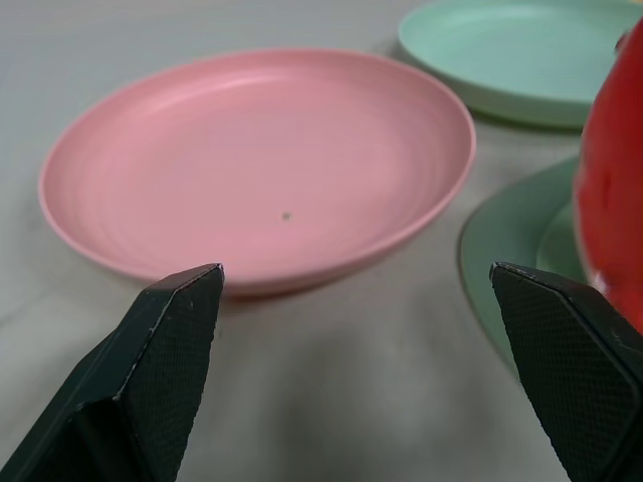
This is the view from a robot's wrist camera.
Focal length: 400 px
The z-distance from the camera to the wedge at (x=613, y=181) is 0.114 metres.
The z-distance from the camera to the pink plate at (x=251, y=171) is 0.203 metres.
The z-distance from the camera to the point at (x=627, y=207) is 0.111 metres.
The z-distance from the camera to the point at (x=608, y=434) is 0.061 metres.
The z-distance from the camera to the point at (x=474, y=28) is 0.315 metres.
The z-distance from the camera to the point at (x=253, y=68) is 0.259 metres.
